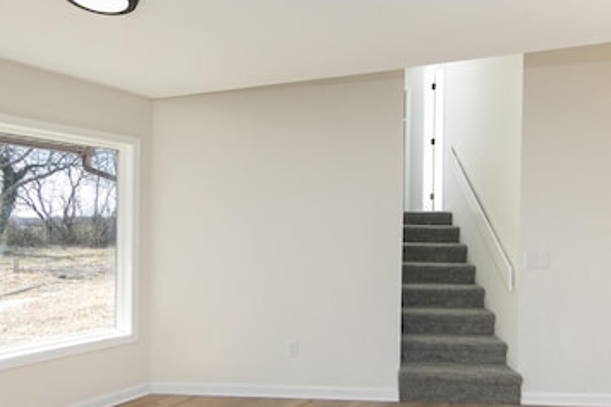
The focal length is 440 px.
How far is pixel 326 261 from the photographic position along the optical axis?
349 cm

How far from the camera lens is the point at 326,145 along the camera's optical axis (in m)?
3.55

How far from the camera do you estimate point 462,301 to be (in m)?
4.17

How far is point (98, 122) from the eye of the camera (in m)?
3.21

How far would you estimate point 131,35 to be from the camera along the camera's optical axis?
233 centimetres

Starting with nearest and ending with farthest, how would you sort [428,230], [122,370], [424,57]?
[424,57], [122,370], [428,230]

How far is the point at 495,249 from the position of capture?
398 cm

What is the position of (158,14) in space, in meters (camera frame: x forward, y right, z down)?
(2.10, -0.69, -0.87)

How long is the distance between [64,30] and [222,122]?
1442 mm

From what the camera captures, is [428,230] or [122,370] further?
[428,230]

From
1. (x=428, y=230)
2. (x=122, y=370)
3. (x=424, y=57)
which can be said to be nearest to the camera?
(x=424, y=57)

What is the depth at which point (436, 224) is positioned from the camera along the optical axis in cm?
534

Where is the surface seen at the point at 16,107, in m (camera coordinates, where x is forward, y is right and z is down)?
(2.76, -1.84, -0.60)

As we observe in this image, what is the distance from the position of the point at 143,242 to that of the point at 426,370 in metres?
2.48

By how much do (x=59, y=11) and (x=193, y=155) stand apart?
1.61 meters

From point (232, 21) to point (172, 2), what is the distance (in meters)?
0.30

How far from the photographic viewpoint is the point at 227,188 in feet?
11.6

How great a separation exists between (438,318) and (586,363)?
1109 millimetres

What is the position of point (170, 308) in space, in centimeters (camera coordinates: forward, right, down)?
(351, -111, 87)

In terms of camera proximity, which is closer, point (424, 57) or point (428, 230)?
point (424, 57)

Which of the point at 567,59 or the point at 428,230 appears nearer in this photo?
the point at 567,59

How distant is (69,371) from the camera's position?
2.95m

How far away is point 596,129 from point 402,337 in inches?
85.5
